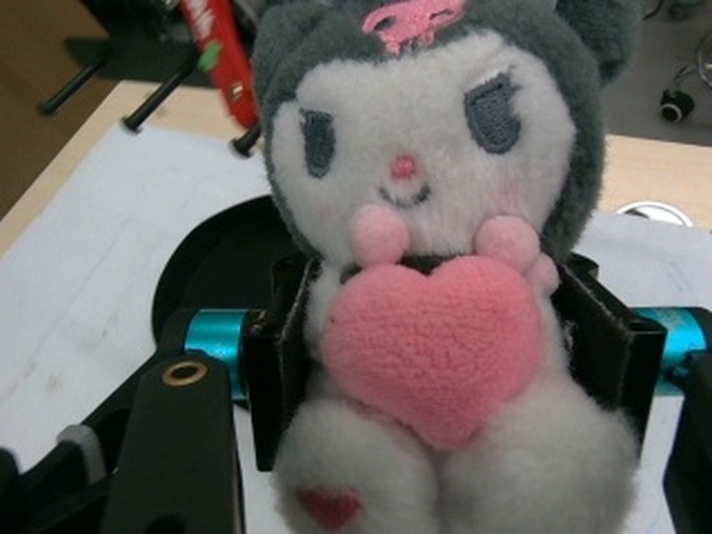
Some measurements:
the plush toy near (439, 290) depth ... 66 mm
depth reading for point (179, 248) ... 385 mm
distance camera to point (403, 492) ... 65 mm
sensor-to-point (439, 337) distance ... 64 mm
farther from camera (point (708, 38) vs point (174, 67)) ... point (708, 38)
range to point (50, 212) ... 521 mm
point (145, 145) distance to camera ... 521 mm
